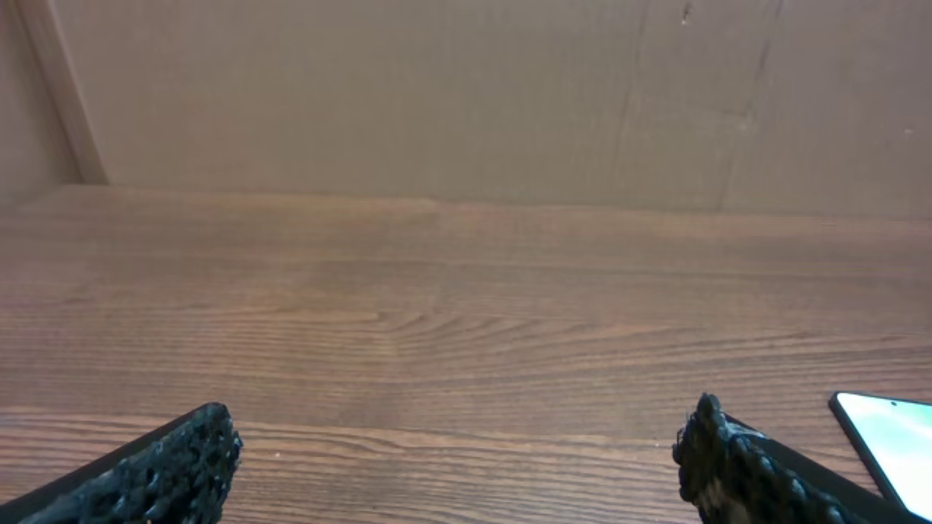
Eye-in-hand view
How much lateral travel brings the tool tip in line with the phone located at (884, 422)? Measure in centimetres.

27.3 cm to the right

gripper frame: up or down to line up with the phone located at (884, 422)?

down

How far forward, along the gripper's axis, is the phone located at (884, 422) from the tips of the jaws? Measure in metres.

about 0.158 m

